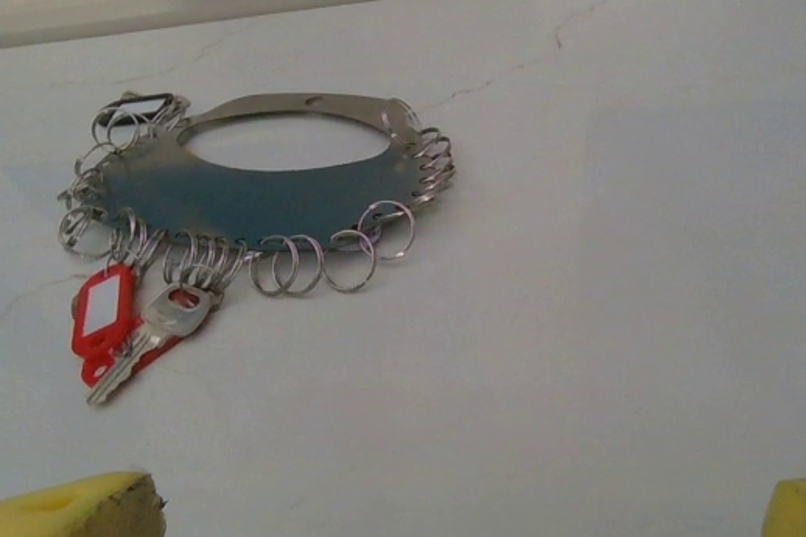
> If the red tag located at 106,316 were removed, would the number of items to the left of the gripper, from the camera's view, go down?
Yes.
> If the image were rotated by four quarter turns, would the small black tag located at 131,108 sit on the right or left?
Left.
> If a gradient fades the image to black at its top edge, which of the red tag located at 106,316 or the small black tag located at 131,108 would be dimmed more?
The small black tag.
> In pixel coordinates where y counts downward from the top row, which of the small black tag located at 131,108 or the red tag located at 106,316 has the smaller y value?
The small black tag.
